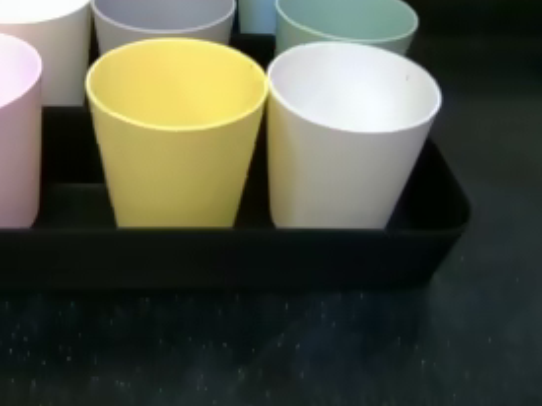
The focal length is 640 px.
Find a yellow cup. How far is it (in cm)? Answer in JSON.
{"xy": [176, 89], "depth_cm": 29.4}
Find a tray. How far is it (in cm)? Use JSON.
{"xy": [75, 255], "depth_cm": 26.2}
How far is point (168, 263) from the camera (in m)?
0.269
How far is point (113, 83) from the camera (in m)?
0.274
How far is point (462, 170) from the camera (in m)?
0.375
